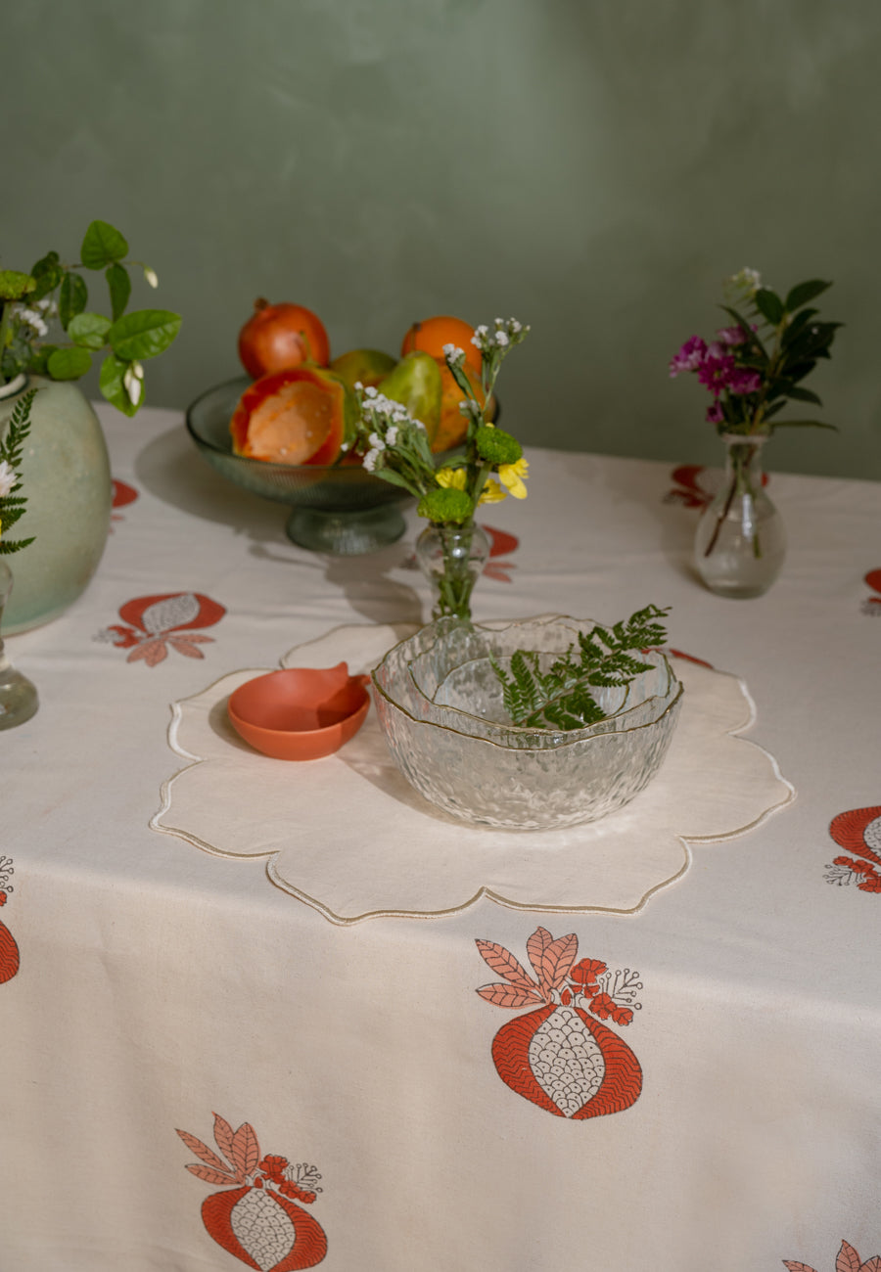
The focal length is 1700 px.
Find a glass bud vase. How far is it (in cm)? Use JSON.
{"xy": [740, 525], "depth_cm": 123.8}
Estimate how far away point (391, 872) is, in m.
0.972
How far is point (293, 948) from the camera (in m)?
0.943
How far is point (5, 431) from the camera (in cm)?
112.6
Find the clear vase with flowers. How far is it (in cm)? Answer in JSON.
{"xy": [751, 419], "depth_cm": 122.4}
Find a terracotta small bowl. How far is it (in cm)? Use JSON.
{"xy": [301, 711], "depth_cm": 110.0}
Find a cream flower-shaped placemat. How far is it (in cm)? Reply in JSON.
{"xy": [431, 850], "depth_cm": 98.7}
